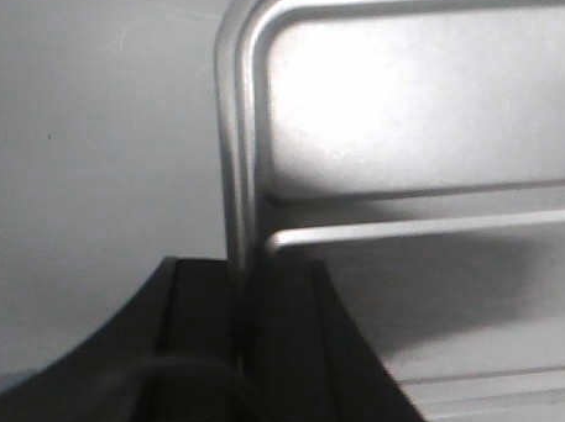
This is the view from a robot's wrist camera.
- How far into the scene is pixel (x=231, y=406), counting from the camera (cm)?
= 8.1
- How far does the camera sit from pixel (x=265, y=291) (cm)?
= 10.7
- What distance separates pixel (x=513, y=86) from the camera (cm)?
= 13.1
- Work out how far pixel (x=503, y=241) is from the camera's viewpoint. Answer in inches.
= 5.3
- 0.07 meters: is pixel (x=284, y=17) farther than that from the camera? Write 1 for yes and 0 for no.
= 1
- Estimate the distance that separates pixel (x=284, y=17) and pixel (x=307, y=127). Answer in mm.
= 23
